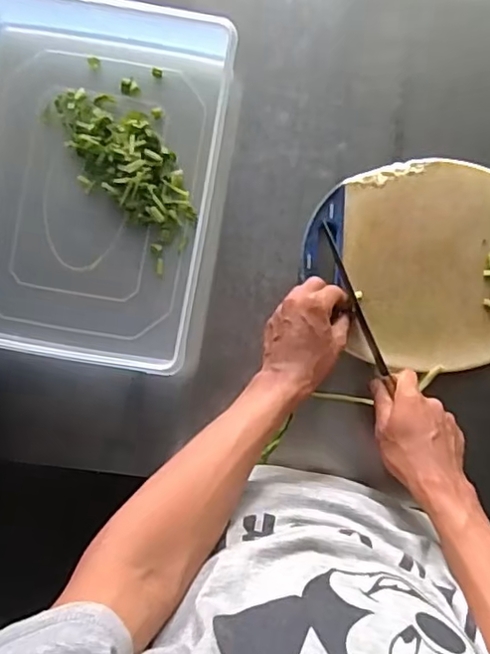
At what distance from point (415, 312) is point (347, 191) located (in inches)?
5.90

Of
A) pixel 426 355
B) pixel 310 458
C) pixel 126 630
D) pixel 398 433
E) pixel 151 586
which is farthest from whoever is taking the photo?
pixel 310 458

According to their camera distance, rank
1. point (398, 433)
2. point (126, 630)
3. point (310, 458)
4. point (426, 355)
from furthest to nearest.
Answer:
point (310, 458)
point (426, 355)
point (398, 433)
point (126, 630)

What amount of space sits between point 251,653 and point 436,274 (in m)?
0.447

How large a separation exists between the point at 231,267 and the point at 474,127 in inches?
12.48

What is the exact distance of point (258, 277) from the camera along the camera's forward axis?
25.43 inches

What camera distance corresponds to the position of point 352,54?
668 mm

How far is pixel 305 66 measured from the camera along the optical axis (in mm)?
670

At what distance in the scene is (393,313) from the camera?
0.636 metres

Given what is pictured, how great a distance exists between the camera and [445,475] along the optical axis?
50.4 centimetres

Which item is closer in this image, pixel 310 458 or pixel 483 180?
pixel 483 180

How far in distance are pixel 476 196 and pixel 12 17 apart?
20.77 inches

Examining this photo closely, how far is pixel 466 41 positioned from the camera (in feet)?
2.165

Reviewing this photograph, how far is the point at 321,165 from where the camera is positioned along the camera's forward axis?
662 millimetres

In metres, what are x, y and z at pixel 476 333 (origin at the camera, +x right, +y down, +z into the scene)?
(0.249, 0.007, 0.630)

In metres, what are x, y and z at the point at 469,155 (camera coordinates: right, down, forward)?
(0.254, -0.193, 0.674)

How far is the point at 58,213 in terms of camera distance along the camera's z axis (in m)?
0.662

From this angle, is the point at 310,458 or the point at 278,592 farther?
the point at 310,458

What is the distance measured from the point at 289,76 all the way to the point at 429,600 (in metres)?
0.546

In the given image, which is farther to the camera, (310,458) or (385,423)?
(310,458)

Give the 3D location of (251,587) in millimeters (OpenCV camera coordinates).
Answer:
(5, 169, 377)

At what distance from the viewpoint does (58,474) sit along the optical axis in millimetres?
1553

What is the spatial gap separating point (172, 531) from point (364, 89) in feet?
1.700
